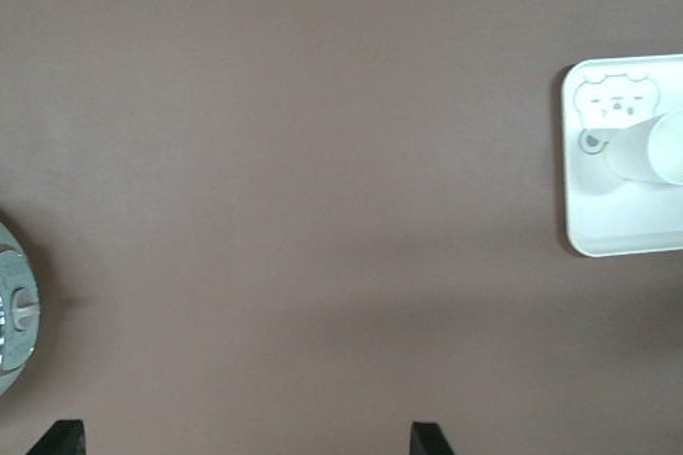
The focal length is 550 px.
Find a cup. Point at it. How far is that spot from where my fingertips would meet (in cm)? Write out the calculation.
Where the fingertips would meet: at (247, 451), depth ~ 16.4 cm
Cup: at (673, 148), depth ~ 57.0 cm
Forward = object depth - fingertip depth = 57.0 - 16.4 = 40.6 cm
Right of the fingertips ~ 41.9 cm
Down from the fingertips ~ -16.1 cm
Straight-line distance = sqrt(forward**2 + right**2 + down**2) = sqrt(40.6**2 + 41.9**2 + (-16.1)**2) = 60.5 cm
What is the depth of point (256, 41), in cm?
59.3
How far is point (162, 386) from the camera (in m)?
0.61
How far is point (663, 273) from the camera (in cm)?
64.2
